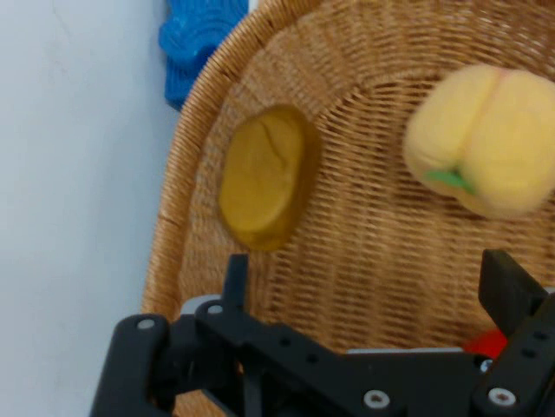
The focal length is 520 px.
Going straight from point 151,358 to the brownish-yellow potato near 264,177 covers 20.2 cm.
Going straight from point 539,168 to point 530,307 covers 12.1 cm.
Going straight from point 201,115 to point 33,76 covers 18.7 cm.
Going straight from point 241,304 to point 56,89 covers 37.8 cm.
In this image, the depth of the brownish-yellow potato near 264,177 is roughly 31.0 cm.
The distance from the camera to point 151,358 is 11.6 cm.
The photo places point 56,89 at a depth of 44.9 cm.
